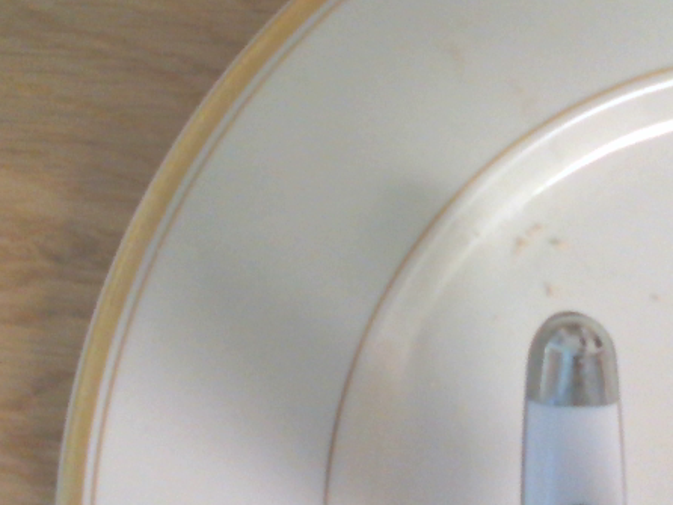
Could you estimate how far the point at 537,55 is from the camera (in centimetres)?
16.2

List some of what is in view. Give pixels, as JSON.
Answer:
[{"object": "spoon", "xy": [577, 471]}]

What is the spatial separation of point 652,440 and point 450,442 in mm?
36

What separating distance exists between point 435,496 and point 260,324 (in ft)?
0.145

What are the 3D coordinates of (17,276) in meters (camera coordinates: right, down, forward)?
(-0.057, 0.004, 0.169)

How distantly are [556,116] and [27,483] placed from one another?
11.5 centimetres

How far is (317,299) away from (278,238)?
0.042 feet

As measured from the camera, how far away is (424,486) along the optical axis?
0.544 feet

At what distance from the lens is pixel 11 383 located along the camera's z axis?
16.9cm

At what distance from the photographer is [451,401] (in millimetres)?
166

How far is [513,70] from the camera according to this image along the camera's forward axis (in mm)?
162

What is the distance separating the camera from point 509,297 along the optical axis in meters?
0.166

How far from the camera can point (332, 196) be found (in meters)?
0.162

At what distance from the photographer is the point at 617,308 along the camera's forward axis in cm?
16.5

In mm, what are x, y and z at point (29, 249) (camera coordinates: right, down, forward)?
(-55, -1, 169)
